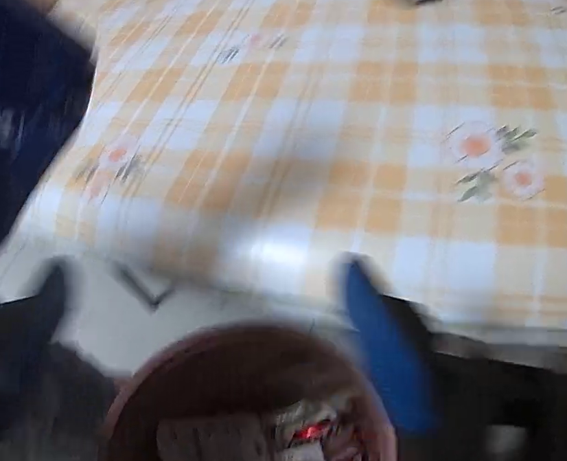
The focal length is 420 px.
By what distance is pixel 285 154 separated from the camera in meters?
0.28

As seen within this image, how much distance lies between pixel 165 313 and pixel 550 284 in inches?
28.39

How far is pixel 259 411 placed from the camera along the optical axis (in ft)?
1.79

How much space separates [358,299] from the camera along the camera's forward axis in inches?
4.34

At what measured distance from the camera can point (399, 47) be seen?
312 mm

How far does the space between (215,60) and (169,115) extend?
0.08 m

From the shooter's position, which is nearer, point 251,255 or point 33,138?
point 33,138

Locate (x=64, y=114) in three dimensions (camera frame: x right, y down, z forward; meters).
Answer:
(-0.091, -0.047, 0.155)

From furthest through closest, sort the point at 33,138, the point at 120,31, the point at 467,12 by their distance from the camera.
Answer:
the point at 120,31 → the point at 467,12 → the point at 33,138

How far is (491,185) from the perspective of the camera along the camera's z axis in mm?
226

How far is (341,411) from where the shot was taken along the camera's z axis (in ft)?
1.75

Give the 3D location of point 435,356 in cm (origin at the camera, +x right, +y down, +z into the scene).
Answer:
(3.4, 2.9, 8.7)

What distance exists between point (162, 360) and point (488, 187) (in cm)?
31.3

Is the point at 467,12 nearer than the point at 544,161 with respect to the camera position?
No

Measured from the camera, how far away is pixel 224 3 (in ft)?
1.41

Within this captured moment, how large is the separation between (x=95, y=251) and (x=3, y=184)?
0.490ft

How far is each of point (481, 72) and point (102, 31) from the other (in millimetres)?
469

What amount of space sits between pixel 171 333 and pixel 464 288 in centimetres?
65.9

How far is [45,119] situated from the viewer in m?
0.15

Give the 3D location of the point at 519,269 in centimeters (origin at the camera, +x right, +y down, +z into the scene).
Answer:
(12.5, 2.6, 19.9)

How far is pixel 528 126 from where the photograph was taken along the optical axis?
240 millimetres

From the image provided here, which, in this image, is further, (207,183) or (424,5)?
(424,5)

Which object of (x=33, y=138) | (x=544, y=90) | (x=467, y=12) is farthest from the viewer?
(x=467, y=12)
